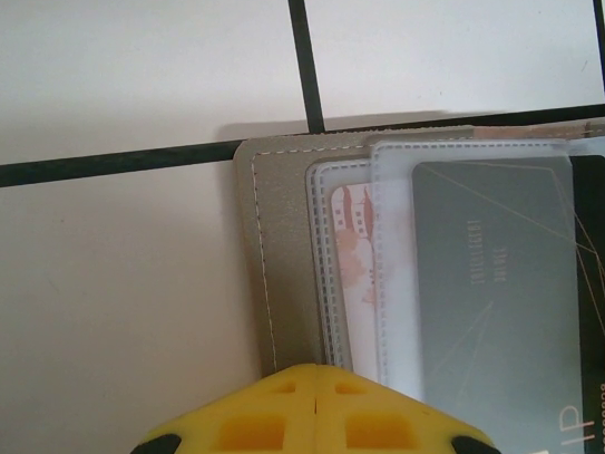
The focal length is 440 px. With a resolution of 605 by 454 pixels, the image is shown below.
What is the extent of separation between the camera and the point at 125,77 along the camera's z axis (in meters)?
0.086

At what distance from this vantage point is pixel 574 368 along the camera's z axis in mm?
108

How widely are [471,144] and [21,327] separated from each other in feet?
0.323

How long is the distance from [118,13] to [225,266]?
5.4cm

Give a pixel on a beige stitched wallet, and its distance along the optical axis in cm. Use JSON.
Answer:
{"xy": [279, 247], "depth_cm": 9.0}

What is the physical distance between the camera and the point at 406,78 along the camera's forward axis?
4.26 inches

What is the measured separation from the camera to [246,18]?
3.73 inches

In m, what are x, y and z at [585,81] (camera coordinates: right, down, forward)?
(0.085, -0.044, 0.130)

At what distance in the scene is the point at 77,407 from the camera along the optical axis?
8.3cm

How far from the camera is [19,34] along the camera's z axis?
80mm

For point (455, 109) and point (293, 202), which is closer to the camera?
point (293, 202)

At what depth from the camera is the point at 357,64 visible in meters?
0.104

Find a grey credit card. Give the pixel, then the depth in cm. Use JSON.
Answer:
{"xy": [501, 280], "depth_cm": 10.1}

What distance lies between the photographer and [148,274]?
0.087 meters

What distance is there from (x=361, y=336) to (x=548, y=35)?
103 millimetres

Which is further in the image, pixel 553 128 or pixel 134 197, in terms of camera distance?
pixel 553 128

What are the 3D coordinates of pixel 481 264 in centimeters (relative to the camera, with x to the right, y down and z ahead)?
(4.1, 0.9, 9.9)

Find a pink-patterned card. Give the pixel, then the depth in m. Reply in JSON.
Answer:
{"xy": [351, 247], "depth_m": 0.091}

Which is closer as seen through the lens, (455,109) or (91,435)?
(91,435)
